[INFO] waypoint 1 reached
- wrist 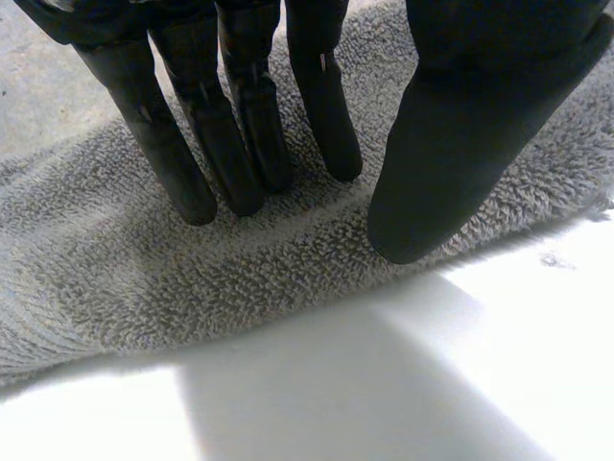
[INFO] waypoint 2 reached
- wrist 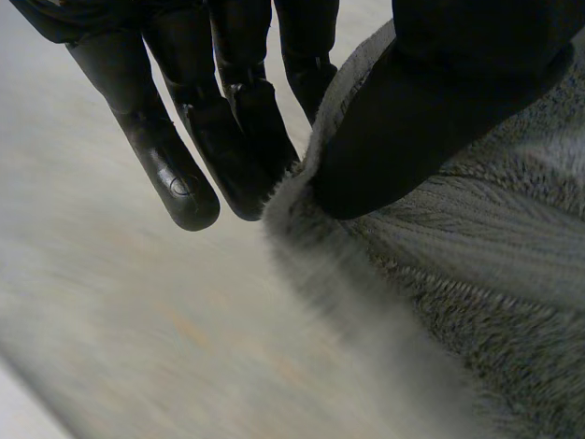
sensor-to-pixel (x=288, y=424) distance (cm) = 48.6
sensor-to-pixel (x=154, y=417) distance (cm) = 51.5
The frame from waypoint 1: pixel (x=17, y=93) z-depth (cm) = 55.6
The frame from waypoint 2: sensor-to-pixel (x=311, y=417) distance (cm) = 48.4
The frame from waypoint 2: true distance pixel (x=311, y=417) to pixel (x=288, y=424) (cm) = 3.3
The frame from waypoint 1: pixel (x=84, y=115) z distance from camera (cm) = 60.8
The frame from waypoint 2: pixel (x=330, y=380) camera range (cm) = 48.9
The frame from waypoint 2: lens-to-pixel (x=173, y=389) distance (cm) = 52.0
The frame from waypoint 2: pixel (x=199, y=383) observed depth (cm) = 51.5
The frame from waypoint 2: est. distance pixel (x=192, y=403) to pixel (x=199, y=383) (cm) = 2.8
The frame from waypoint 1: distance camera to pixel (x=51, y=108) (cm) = 58.2
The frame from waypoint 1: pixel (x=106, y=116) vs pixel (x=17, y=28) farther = pixel (x=106, y=116)
